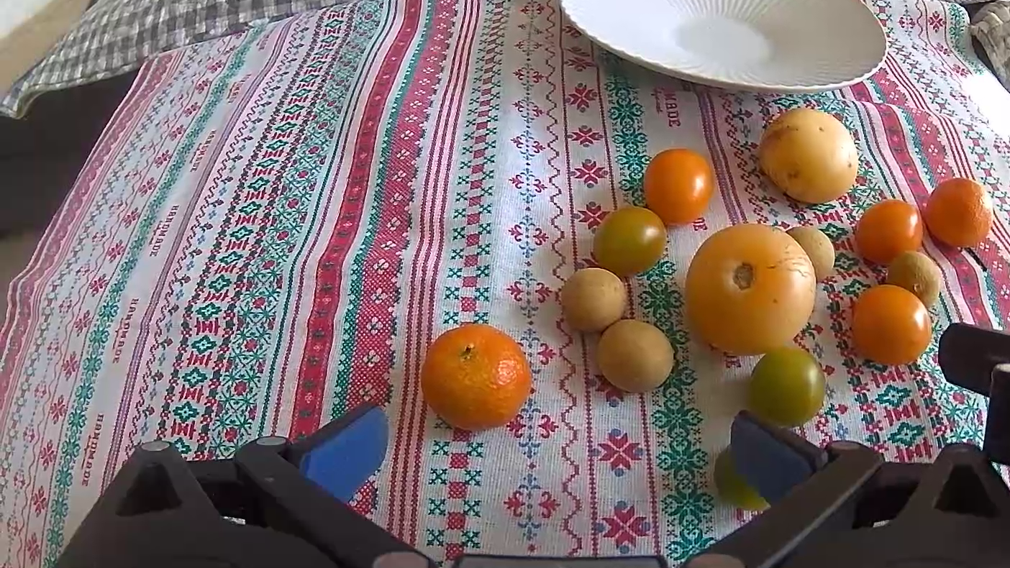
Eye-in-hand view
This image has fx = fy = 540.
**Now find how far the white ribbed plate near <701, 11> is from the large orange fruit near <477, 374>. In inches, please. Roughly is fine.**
12 in

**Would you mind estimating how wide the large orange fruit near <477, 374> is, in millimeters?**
37 mm

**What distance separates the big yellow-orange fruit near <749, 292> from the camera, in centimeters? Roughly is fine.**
18 cm

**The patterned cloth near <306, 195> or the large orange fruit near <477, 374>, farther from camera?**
The patterned cloth

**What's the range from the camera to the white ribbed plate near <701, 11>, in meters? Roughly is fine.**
0.34 m

